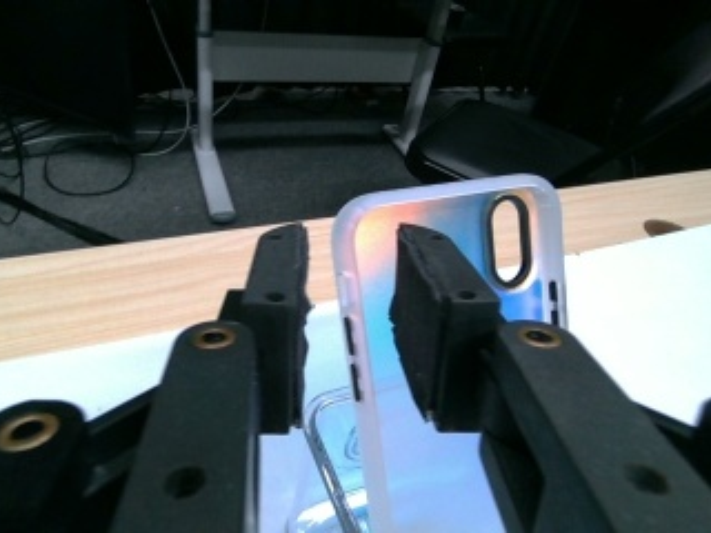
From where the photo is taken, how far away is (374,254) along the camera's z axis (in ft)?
0.38

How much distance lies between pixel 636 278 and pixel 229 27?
158.1 centimetres

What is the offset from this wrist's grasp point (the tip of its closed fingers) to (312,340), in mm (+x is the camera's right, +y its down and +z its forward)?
(-23, 30, 130)

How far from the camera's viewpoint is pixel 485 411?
8.3 cm

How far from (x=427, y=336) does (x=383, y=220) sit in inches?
1.45

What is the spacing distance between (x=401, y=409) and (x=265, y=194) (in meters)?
1.42

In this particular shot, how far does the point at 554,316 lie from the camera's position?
0.16m

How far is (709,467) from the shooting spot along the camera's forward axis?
64 mm

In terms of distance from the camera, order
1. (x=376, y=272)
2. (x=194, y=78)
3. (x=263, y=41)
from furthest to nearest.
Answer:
(x=194, y=78) > (x=263, y=41) > (x=376, y=272)

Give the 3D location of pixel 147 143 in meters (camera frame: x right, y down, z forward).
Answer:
(-0.715, -0.425, 1.608)

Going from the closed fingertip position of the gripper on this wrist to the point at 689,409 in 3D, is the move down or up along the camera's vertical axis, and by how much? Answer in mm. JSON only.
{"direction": "down", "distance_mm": 66}

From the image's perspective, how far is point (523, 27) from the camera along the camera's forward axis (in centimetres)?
222.0

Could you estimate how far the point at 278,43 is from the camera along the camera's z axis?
147.4cm

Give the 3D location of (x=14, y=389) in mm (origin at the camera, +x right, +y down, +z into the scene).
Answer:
(-146, 53, 195)

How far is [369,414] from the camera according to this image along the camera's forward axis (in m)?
0.13

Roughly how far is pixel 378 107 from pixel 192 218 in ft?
3.76

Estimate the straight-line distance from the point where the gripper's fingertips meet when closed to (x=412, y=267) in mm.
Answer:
20

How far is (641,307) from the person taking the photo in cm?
31.6

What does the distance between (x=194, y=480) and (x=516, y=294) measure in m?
0.13

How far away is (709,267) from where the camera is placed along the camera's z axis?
366 mm

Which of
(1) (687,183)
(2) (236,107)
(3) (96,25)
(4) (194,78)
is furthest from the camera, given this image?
(2) (236,107)

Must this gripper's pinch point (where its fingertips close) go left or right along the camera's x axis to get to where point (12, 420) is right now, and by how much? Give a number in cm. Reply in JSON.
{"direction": "left", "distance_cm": 4.4}

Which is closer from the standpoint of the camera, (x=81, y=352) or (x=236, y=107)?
(x=81, y=352)

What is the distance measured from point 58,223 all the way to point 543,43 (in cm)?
218.7

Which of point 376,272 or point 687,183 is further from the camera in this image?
point 687,183

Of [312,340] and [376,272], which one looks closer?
[376,272]

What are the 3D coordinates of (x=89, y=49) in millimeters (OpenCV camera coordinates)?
(-727, -594, 1263)
